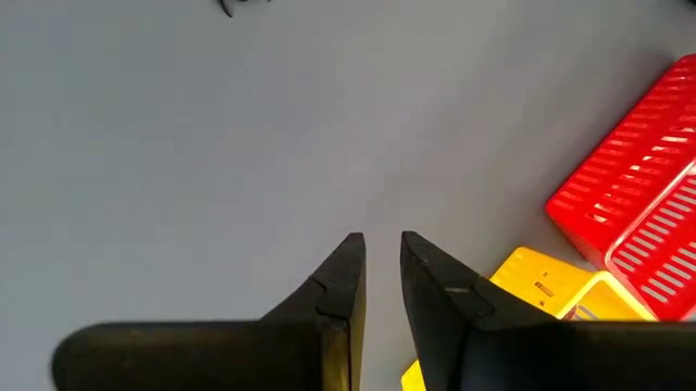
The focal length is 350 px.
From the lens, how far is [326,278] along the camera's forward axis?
0.07 meters

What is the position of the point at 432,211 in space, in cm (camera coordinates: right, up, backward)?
(4.9, -0.9, -20.6)

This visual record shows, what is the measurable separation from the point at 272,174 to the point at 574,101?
18.1 centimetres

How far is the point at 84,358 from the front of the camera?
0.03 metres

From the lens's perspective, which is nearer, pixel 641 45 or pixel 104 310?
pixel 104 310

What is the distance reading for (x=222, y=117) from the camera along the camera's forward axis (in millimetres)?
156

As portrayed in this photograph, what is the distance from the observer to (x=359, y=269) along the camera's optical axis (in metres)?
0.08

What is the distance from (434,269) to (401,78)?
0.393 feet

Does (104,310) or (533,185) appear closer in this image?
(104,310)

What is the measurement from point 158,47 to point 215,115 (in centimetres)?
3.3

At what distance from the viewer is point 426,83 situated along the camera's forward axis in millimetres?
178

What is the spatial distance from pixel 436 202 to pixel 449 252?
0.123ft

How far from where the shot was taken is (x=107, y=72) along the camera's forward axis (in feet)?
0.45

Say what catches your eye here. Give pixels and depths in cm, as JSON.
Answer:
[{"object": "red basket", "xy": [643, 196], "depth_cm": 17.8}, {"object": "yellow basket", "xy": [545, 288], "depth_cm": 19.7}]

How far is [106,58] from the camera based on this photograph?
136 mm

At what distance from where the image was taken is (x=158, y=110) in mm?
147

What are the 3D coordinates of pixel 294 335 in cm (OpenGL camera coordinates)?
(-0.5, -1.4, -3.5)

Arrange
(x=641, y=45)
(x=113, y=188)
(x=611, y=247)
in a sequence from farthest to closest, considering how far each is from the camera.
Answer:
(x=641, y=45), (x=611, y=247), (x=113, y=188)
